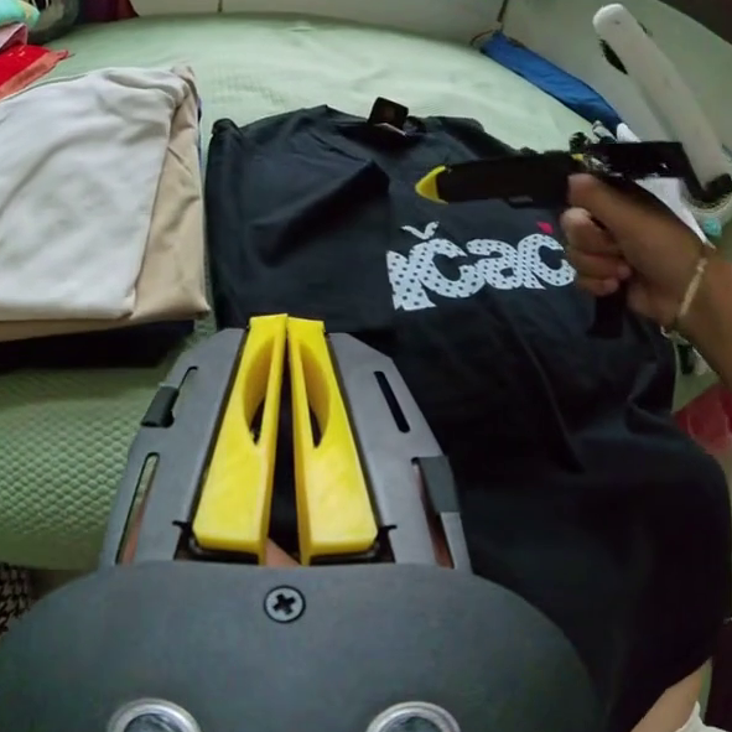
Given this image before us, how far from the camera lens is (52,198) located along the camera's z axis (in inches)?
7.58

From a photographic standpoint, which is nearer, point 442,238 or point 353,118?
point 442,238

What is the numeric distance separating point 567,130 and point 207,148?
1.067 m

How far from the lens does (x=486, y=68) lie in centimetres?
108.1

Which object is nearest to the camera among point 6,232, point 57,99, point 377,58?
point 6,232

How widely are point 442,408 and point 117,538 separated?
0.867 feet

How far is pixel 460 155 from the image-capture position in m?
0.500

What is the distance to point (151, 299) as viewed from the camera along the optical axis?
8.85 inches

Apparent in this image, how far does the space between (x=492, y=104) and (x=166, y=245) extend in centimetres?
93.2

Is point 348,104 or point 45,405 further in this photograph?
point 348,104

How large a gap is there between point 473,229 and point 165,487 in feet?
1.467

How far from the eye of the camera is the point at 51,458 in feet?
0.604

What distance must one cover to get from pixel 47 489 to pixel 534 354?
17.53 inches

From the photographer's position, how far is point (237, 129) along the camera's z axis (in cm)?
37.5

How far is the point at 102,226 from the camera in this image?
0.216 m

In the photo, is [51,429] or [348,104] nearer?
[51,429]

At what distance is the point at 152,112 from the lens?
25.5cm

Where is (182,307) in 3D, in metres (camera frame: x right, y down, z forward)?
(-0.137, -0.044, 0.235)

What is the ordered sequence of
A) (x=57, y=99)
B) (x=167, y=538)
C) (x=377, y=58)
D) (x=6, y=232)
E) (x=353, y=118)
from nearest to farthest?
(x=167, y=538) → (x=6, y=232) → (x=57, y=99) → (x=353, y=118) → (x=377, y=58)

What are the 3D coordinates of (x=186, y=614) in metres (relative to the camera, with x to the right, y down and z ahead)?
(-0.027, 0.041, 0.043)

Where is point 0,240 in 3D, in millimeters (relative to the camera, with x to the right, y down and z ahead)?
(-287, -99, 162)

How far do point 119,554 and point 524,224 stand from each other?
1.767 feet

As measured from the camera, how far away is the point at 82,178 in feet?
0.691
